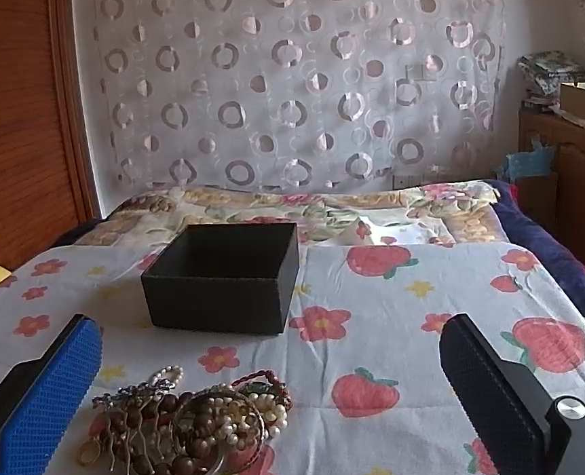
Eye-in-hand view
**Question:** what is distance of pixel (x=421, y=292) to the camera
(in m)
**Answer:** about 0.409 m

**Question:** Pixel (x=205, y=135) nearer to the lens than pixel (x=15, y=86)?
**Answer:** no

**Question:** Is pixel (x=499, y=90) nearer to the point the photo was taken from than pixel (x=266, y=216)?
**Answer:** no

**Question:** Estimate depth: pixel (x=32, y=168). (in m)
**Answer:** about 1.114 m

